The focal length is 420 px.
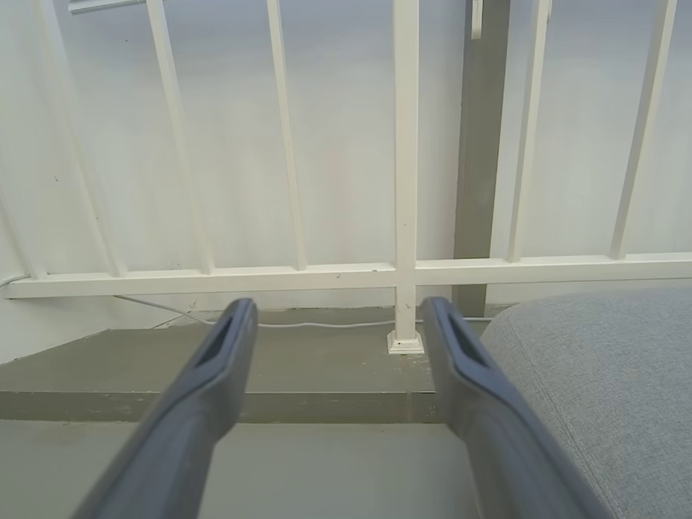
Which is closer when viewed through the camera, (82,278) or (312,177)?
(82,278)

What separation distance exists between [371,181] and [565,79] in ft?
1.517

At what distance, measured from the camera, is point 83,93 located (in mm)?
946

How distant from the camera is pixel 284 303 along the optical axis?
113.6 cm

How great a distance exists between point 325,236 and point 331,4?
512 mm

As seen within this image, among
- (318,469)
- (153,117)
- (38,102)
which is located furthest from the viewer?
(153,117)

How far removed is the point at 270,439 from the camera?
2.508ft

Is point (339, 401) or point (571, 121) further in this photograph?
point (571, 121)

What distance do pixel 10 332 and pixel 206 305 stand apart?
0.453m

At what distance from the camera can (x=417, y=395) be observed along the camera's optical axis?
0.760 meters

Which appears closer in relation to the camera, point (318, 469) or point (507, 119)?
point (318, 469)

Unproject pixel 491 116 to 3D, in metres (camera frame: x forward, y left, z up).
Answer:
(0.901, -0.303, 0.299)

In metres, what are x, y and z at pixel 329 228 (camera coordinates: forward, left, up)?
(1.066, 0.042, 0.078)

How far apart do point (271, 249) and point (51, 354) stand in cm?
58.5

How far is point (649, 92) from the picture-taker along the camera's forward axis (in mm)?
704

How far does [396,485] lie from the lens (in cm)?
66.1

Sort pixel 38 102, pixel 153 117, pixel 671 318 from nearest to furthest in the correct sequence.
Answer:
pixel 671 318
pixel 38 102
pixel 153 117

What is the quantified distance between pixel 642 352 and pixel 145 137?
1.046 metres

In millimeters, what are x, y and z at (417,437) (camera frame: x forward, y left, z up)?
(754, -130, -325)

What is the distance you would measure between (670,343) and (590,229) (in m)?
0.721

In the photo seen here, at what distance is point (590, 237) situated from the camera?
1042 millimetres

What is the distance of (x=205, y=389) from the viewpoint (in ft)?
0.261

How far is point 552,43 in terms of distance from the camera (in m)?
0.889
